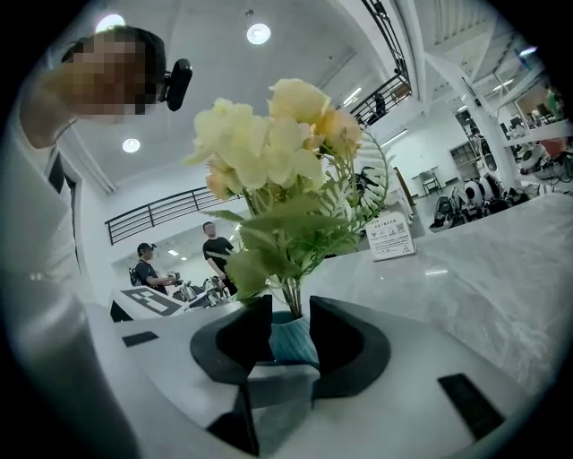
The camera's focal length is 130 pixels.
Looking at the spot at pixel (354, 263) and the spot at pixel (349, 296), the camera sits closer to the spot at pixel (349, 296).
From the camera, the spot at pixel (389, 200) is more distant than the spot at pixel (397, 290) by 208.9 centimeters.
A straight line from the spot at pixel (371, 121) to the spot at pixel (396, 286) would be 546.2 centimeters long.
